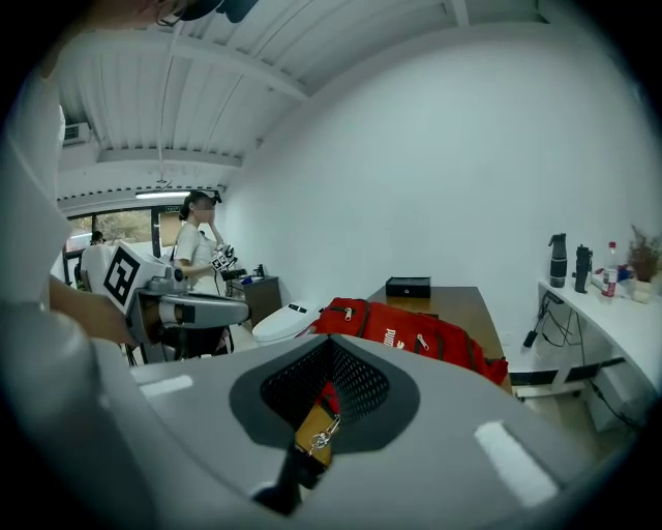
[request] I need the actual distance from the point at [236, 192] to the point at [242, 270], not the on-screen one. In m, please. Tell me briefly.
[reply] Around 1.54 m, point to point.
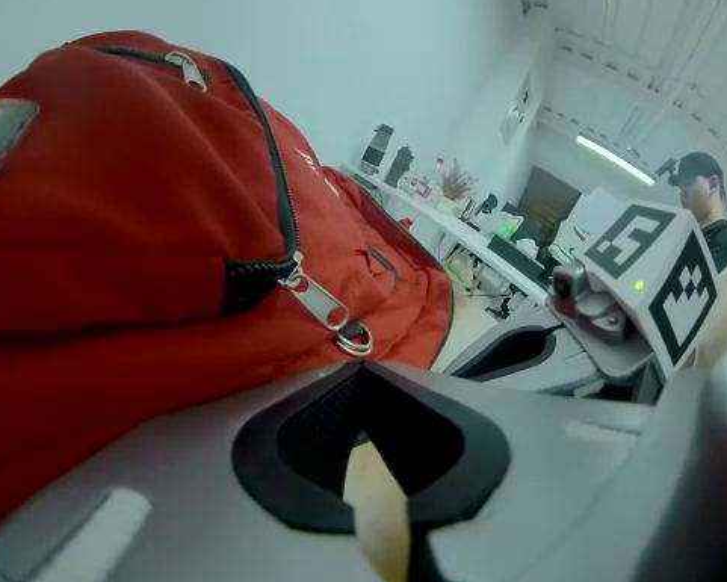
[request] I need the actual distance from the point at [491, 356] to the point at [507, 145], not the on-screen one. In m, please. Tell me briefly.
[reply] Around 2.48 m, point to point.
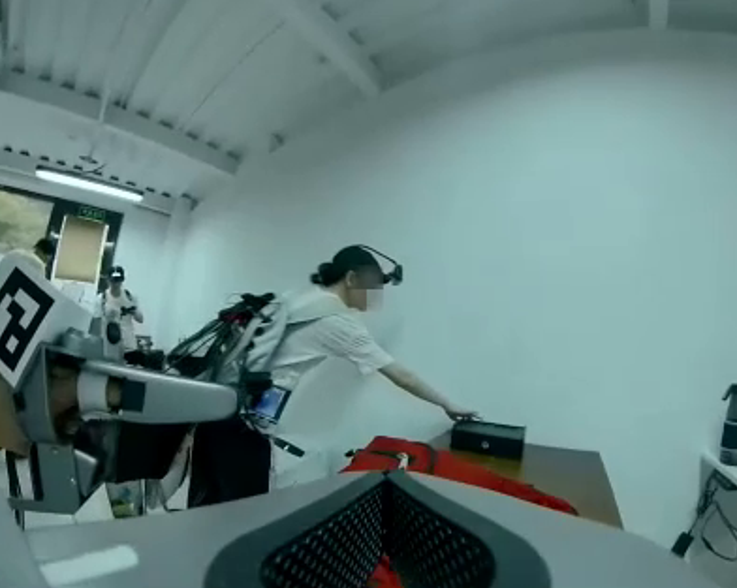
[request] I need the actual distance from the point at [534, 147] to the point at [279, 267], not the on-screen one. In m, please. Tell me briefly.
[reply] Around 1.67 m, point to point.
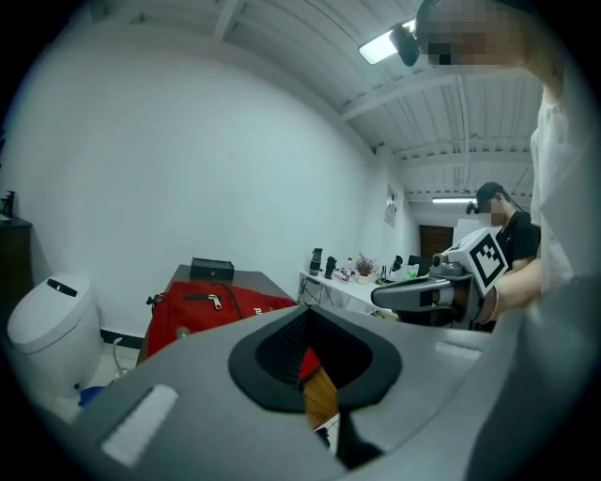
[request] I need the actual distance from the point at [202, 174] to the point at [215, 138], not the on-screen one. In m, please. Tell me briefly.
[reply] Around 0.28 m, point to point.
